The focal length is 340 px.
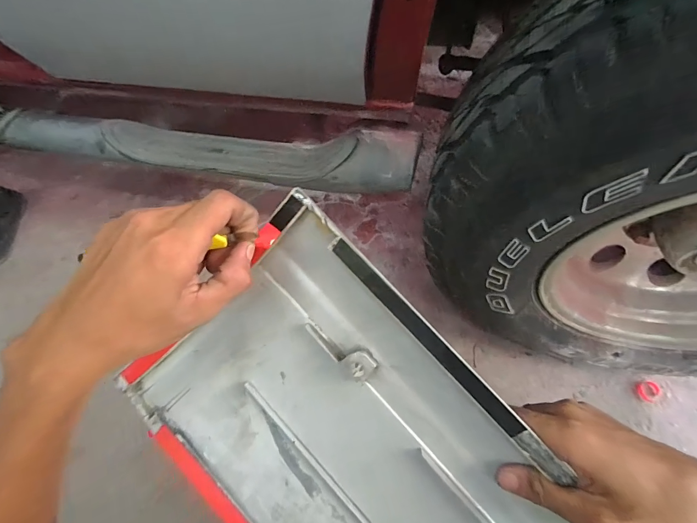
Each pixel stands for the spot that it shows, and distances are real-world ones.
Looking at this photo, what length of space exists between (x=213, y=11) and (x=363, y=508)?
2.489ft

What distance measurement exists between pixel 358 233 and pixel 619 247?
1.957ft

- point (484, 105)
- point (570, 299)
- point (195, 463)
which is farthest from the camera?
point (570, 299)

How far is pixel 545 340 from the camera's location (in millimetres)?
632

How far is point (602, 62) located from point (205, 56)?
0.64m

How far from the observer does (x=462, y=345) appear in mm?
772

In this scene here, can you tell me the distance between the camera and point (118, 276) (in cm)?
18.3

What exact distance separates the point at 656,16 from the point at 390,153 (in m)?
0.31

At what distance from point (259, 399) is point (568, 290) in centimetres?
53.9

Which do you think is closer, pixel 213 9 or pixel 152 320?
pixel 152 320

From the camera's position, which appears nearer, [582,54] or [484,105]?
[582,54]

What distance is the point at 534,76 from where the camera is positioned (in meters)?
0.32

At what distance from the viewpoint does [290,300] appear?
278mm

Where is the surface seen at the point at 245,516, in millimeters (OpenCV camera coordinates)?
(-81, 200, 265)

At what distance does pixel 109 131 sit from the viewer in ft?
2.03

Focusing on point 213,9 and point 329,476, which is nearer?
point 329,476

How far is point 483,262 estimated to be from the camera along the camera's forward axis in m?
0.49

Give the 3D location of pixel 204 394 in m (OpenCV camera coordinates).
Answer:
(-0.123, 0.113, 0.288)

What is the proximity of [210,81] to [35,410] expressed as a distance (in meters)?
0.66

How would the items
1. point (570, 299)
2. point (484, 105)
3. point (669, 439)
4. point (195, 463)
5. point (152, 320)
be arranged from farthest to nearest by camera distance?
point (669, 439), point (570, 299), point (484, 105), point (195, 463), point (152, 320)

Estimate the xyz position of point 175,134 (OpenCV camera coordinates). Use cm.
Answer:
(-32.5, -23.7, 63.5)

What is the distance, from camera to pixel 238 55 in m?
0.65

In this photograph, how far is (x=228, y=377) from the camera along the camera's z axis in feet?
0.95
